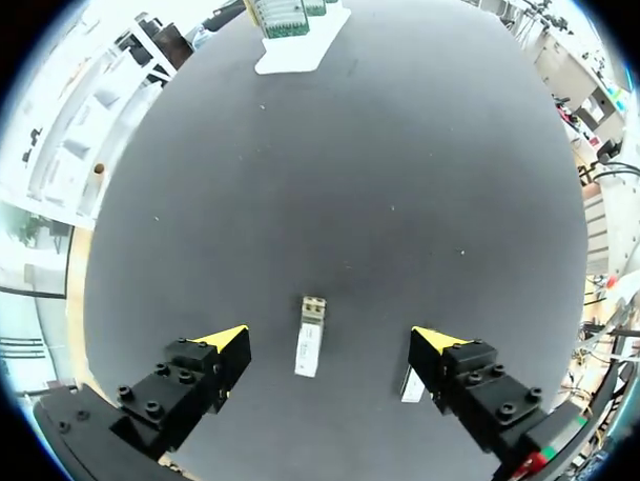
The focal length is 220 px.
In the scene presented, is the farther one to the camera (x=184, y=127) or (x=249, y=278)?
(x=184, y=127)

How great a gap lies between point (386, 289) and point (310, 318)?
0.056m

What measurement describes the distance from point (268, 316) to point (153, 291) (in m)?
0.133

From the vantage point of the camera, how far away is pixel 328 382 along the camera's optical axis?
13.6 centimetres

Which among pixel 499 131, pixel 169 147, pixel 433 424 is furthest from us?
pixel 169 147

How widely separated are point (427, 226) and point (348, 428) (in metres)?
0.169

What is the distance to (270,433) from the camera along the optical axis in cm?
13.1

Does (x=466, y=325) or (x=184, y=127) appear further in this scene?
(x=184, y=127)

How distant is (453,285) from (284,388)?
14.8 centimetres

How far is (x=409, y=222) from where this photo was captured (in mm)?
152

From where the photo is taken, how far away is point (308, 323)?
0.467 ft

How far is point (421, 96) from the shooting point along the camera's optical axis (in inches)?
6.83

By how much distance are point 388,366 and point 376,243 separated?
89 millimetres

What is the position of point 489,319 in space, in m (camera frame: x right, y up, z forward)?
(0.130, -0.060, 0.126)

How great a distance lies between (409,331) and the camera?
136mm

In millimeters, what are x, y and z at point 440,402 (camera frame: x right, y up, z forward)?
(45, -60, 57)

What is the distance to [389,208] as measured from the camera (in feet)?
0.512

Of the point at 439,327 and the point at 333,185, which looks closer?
the point at 439,327

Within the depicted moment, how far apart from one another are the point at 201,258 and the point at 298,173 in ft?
0.360

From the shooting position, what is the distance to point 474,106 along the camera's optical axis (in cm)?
16.3

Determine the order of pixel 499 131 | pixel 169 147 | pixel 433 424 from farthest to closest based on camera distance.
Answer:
1. pixel 169 147
2. pixel 499 131
3. pixel 433 424

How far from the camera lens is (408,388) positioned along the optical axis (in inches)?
4.77

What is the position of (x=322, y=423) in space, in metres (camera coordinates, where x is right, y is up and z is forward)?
(0.000, -0.142, 0.129)
